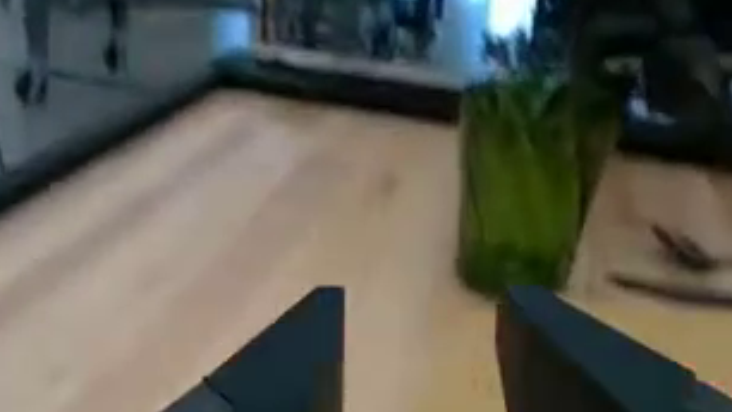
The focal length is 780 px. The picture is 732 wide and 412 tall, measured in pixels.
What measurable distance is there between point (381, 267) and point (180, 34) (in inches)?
130.75

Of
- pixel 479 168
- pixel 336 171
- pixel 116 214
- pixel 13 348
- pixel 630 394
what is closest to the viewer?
pixel 630 394

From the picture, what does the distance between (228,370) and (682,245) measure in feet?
1.674

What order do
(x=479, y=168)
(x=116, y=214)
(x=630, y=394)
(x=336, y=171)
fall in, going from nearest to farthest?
1. (x=630, y=394)
2. (x=479, y=168)
3. (x=116, y=214)
4. (x=336, y=171)

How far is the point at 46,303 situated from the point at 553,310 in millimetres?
368

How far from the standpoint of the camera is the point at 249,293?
43.5 cm

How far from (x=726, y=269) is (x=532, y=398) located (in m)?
0.470

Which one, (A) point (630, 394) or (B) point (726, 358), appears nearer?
(A) point (630, 394)

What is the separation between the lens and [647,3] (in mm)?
531

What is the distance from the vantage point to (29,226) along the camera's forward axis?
0.483 m

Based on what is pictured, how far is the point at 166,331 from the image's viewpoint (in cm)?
39.4

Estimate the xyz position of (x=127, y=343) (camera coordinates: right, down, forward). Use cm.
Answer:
(-11.8, 6.8, 38.3)

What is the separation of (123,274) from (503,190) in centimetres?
22.1

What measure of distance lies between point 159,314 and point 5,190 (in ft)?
0.556

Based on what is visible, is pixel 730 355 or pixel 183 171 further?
pixel 183 171

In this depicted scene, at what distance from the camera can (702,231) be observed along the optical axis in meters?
0.561

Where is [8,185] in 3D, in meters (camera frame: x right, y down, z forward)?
(-0.234, -0.013, 0.502)

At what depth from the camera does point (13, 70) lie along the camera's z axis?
3.276 m

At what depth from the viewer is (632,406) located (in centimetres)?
6.9

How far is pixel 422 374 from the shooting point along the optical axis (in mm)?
380

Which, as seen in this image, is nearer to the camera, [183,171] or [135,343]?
[135,343]

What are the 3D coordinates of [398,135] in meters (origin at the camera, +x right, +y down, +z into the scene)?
(0.028, -0.063, 0.692)

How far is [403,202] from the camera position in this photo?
56.2 centimetres
